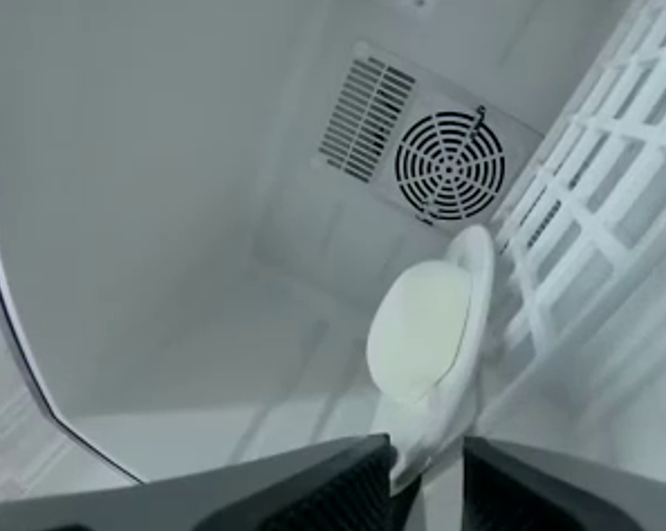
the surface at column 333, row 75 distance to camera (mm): 246
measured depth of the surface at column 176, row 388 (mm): 232
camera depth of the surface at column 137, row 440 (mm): 198
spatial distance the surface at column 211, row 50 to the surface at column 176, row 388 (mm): 210
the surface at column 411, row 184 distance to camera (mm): 254
